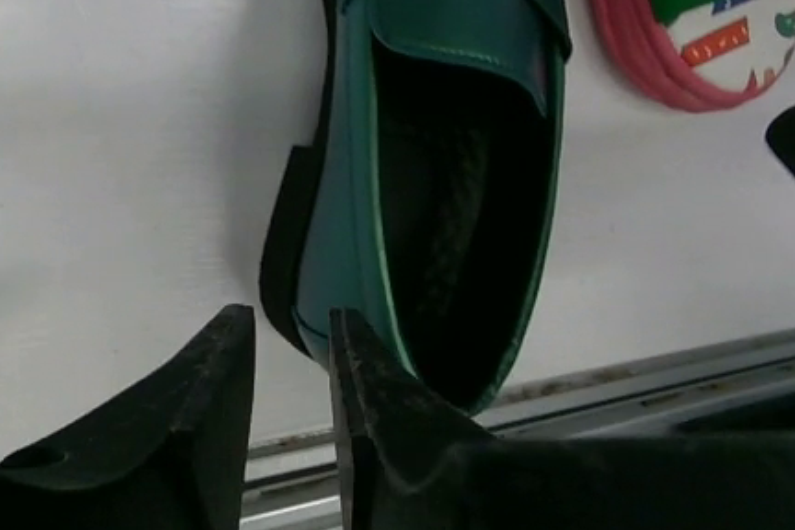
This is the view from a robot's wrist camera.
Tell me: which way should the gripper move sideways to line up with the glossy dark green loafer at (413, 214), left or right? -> right
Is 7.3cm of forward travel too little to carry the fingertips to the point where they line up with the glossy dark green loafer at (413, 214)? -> yes
